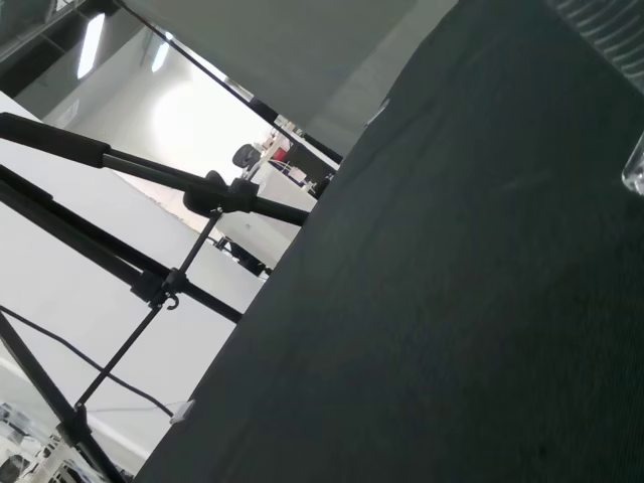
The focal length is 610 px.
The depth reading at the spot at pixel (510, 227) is 21 centimeters.
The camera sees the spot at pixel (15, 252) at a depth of 196 centimeters.
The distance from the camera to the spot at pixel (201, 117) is 642 centimeters.
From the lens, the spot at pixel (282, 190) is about 252 centimeters away.
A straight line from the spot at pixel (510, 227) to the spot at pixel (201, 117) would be 649 centimeters long.
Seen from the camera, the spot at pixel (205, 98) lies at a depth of 647 centimeters.
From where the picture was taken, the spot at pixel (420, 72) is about 65 centimeters away.
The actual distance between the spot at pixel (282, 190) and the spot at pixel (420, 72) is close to 189 centimeters.
